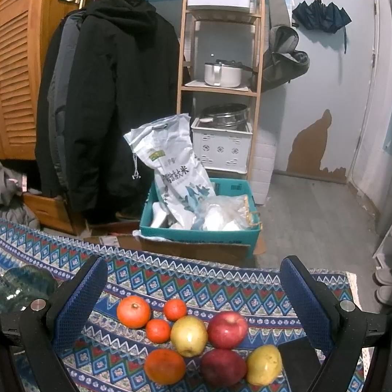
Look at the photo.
the yellow apple @ (188, 335) to the spot at pixel (232, 160) dist: 65.8 cm
the spot at pixel (38, 160) to the yellow pear @ (264, 364) dist: 94.8 cm
the large orange fruit @ (133, 312) to the spot at pixel (203, 32) dist: 112.1 cm
the spot at pixel (360, 280) to the spot at pixel (369, 89) dist: 138.2 cm
the spot at pixel (204, 84) to the spot at pixel (229, 45) dist: 29.8 cm
nearer the camera, the large orange fruit @ (133, 312) or the yellow pear @ (264, 364): The yellow pear
